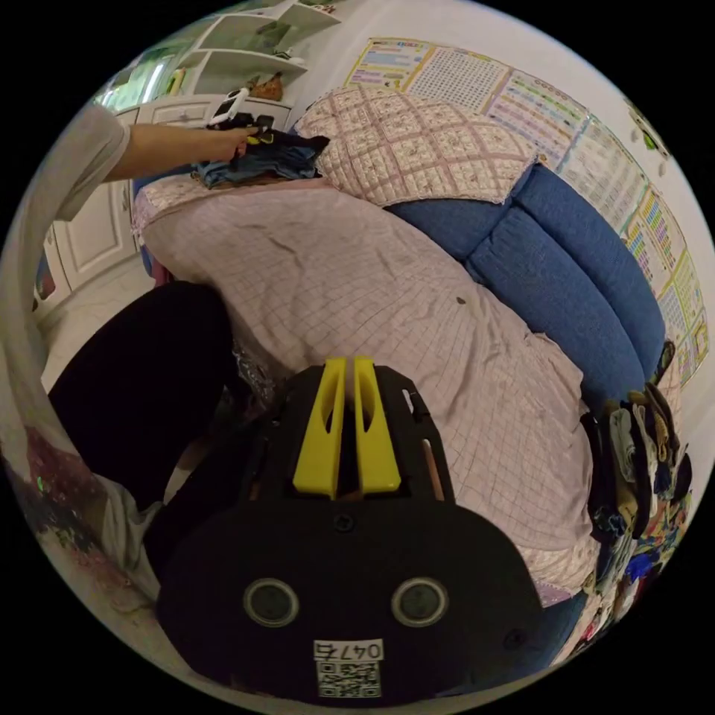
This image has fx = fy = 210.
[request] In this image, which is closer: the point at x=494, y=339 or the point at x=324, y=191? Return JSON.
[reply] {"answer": "point at x=494, y=339"}
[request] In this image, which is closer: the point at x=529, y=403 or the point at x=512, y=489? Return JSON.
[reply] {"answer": "point at x=512, y=489"}
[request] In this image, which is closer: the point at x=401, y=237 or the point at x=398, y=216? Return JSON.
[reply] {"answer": "point at x=401, y=237"}
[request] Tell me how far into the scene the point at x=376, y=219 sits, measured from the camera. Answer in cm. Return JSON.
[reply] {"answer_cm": 77.2}
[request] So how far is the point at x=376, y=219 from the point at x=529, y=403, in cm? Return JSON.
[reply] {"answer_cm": 87.7}
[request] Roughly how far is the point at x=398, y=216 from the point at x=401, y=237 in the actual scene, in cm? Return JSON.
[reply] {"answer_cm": 26.7}
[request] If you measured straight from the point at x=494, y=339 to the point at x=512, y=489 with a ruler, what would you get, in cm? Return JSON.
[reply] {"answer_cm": 40.9}
